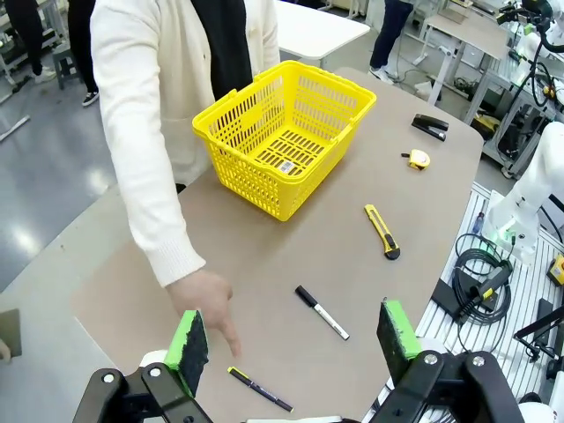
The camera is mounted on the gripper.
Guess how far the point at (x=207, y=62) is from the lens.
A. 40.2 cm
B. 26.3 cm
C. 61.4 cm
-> C
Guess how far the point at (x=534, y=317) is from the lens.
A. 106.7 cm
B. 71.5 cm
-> B
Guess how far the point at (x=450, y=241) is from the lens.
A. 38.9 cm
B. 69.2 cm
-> B
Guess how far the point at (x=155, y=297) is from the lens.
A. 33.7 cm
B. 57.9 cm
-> B
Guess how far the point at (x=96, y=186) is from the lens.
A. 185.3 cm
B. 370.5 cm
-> A
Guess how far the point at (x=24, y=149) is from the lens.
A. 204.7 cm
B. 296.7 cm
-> A
